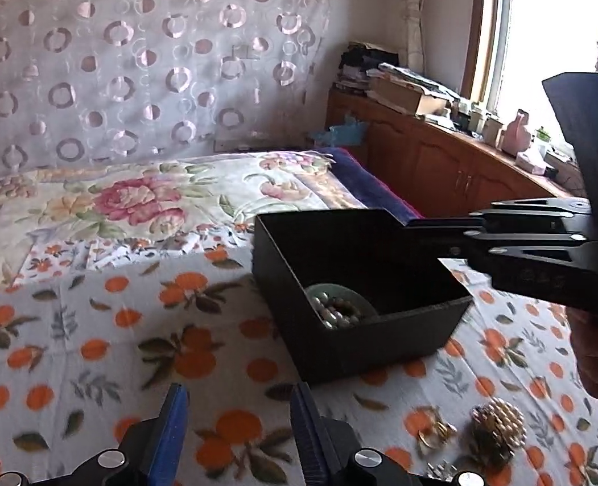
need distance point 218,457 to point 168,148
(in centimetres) 198.8 centimetres or so.
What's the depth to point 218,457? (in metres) Maybe 0.161 metres.
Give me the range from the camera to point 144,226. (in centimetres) Roughly 85.0 centimetres.
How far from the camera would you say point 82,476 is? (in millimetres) It's 52 millimetres away.
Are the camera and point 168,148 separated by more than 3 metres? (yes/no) No.
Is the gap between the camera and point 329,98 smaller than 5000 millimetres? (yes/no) Yes.
